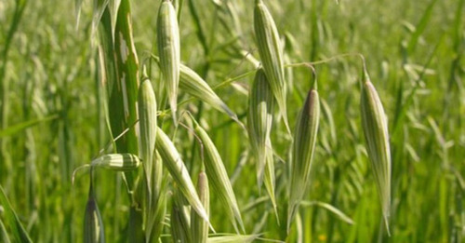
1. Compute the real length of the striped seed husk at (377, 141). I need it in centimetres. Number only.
2.5
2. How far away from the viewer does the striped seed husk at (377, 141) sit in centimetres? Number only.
16.3
